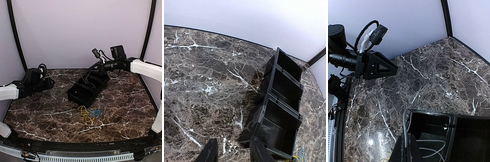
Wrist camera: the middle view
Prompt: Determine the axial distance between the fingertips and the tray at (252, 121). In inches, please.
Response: Roughly 4.7 in.

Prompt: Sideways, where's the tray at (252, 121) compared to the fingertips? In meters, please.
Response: For the tray at (252, 121): 0.043 m to the right.

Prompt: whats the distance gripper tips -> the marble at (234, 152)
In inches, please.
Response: Looks like 7.2 in.

